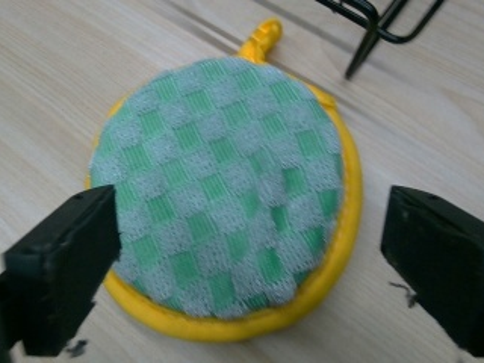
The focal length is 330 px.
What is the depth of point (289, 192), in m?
0.121
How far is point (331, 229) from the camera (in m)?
0.122
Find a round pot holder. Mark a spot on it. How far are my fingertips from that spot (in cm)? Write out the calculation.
Where the fingertips would meet: at (247, 200), depth ≈ 11.2 cm
Round pot holder: at (226, 155), depth ≈ 12.7 cm
Ahead = object depth − fingertip depth = 12.7 − 11.2 = 1.5 cm
Right of the fingertips ≈ -0.7 cm
Down from the fingertips ≈ -1.7 cm
Straight-line distance = √(ahead² + right² + down²) = √(1.5² + (-0.7)² + (-1.7)²) = 2.4 cm
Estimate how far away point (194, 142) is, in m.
0.130
